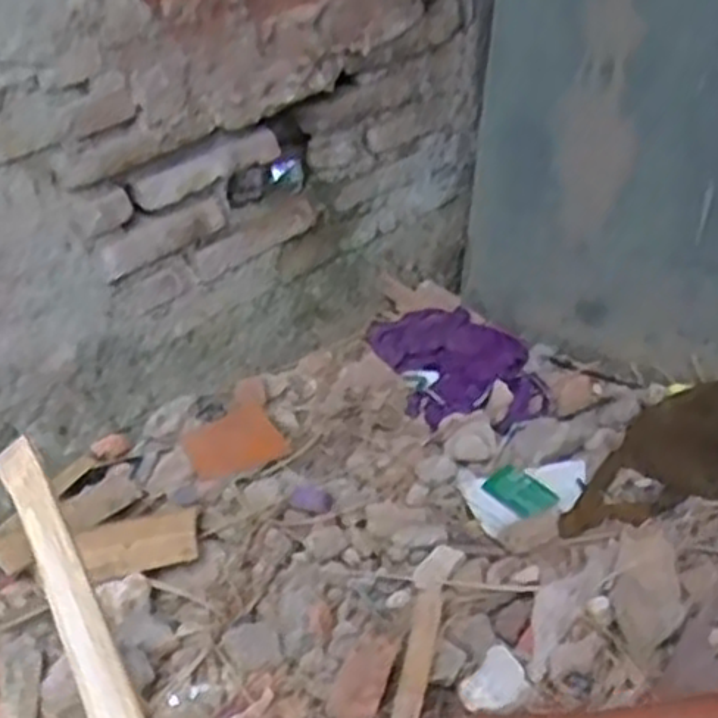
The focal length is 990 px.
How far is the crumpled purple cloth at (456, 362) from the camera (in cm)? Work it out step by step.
Edges: (372, 350), (528, 350)
True size ≈ 23.6 cm
Size in pixels = 528 - 372 = 156 px
Depth = focal length * true size / size in pixels = 990 * 23.6 / 156 = 149.8 cm
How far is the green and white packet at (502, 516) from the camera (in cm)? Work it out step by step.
Edges: (459, 489), (586, 474)
True size ≈ 16.1 cm
Size in pixels = sqrt((586 - 459)^2 + (489 - 474)^2) = 128 px
Depth = focal length * true size / size in pixels = 990 * 16.1 / 128 = 124.5 cm
